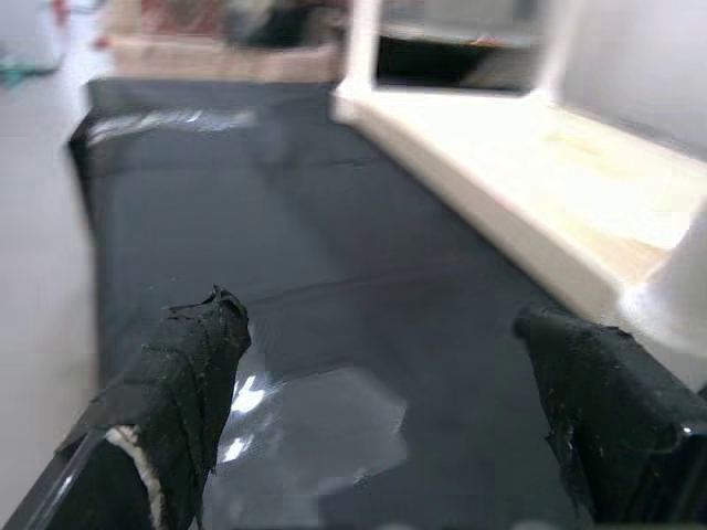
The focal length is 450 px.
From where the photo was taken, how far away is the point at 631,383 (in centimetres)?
6.7

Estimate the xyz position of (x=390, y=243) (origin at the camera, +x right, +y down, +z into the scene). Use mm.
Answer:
(23, -16, 306)

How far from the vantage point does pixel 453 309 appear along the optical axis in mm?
251

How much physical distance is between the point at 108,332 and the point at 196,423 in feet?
0.534

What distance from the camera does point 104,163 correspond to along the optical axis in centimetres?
35.9

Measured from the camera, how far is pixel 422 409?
0.620 feet

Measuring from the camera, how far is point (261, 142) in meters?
0.441

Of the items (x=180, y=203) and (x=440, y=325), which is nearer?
(x=440, y=325)

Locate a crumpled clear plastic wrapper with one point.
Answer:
(309,424)

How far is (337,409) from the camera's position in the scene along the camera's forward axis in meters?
0.185

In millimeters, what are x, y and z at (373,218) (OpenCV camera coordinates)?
(13, -36, 334)

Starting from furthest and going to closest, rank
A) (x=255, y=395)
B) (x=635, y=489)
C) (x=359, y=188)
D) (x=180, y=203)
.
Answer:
(x=359, y=188), (x=180, y=203), (x=255, y=395), (x=635, y=489)

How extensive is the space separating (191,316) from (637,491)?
7.7 cm

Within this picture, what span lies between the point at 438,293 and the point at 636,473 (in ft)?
0.654

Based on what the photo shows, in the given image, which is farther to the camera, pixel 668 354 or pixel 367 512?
pixel 668 354

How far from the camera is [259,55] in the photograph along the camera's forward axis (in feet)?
3.131

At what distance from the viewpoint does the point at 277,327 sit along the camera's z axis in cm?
22.3

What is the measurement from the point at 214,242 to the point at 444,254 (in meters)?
0.149
